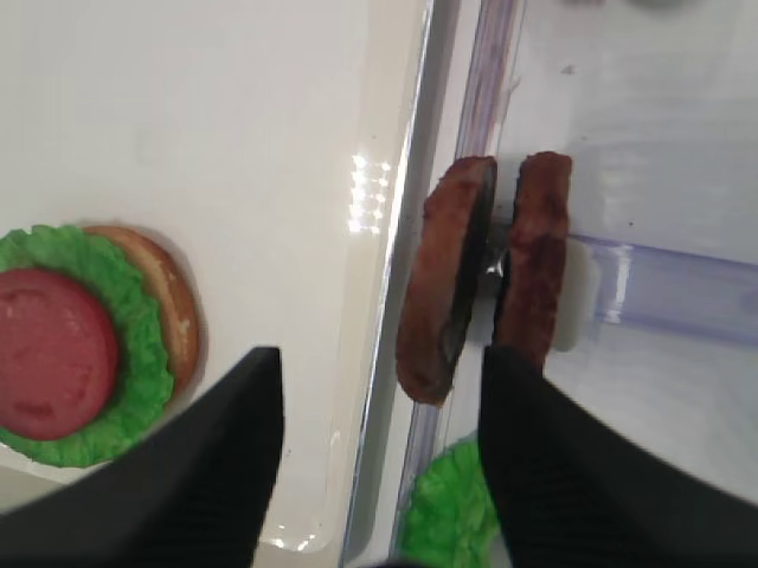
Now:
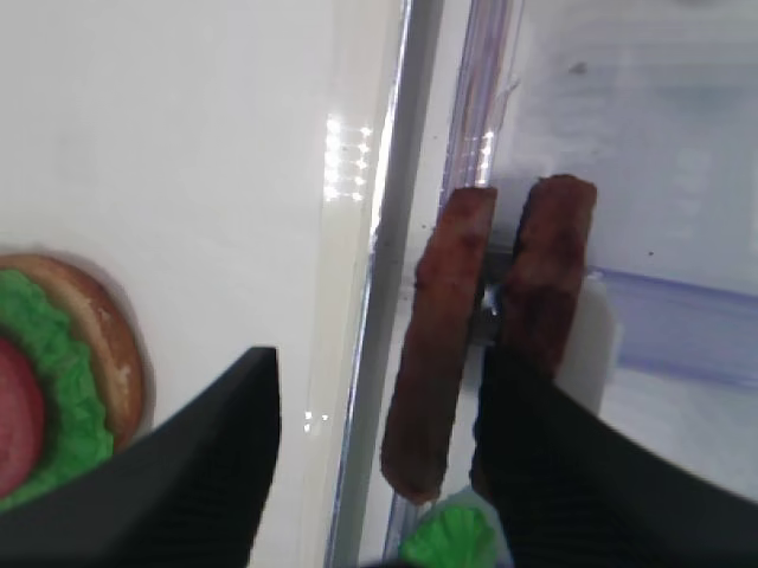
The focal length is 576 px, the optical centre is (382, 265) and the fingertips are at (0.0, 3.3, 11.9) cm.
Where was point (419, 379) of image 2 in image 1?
[426, 284]
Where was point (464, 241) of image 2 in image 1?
[462, 185]
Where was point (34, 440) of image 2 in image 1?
[107, 380]
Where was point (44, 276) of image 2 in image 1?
[123, 241]
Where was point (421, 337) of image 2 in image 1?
[428, 256]
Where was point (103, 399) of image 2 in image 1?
[167, 346]
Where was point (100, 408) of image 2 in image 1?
[163, 354]
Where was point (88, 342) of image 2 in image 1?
[157, 297]
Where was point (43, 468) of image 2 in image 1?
[112, 405]
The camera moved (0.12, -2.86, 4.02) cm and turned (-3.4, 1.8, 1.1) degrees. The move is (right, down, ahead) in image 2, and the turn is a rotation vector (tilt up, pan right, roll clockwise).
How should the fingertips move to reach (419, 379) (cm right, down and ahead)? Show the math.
Same point in image 1: (426, 284)
Lens distortion: small
With the camera's turn undone = (426, 284) rotated by (3.4, -1.8, -1.1) degrees = (408, 249)
Disparity in y = 249 - 379 = -130 px
Pixels from centre = 249 - 265 = -16 px
Depth = (focal length * move down - pixels from centre * move ahead) / disparity = (576 * (-2.86) - (-16) * 4.02) / (-130) = (-1647.36 - (-64.32)) / (-130) = -1583.04 / (-130) = 12.2 cm
Right of the camera = (x - centre x) * depth / focal length = (419 - 382) * 12.2 / 576 = 0.8 cm
Down from the camera = (y - centre y) * depth / focal length = (379 - 265) * 12.2 / 576 = 2.4 cm
Offset = (right, down, depth) - fingertips = (0.8, 2.4, 12.2) - (0.0, 3.3, 11.9) = (0.8, -0.9, 0.3) cm
Between the fingers? maybe
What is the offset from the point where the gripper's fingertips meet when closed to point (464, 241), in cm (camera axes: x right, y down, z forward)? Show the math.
Same point in image 1: (462, 185)
Lens distortion: small
With the camera's turn undone = (462, 185) rotated by (3.4, -1.8, -1.1) degrees = (442, 149)
Disparity in y = 149 - 241 = -92 px
Pixels from centre = 149 - 265 = -116 px
Depth = (focal length * move down - pixels from centre * move ahead) / disparity = (576 * (-2.86) - (-116) * 4.02) / (-92) = (-1647.36 - (-466.32)) / (-92) = -1181.04 / (-92) = 12.8 cm
Right of the camera = (x - centre x) * depth / focal length = (464 - 382) * 12.8 / 576 = 1.8 cm
Down from the camera = (y - centre y) * depth / focal length = (241 - 265) * 12.8 / 576 = -0.5 cm
Offset = (right, down, depth) - fingertips = (1.8, -0.5, 12.8) - (0.0, 3.3, 11.9) = (1.8, -3.8, 0.9) cm
Between the fingers? no
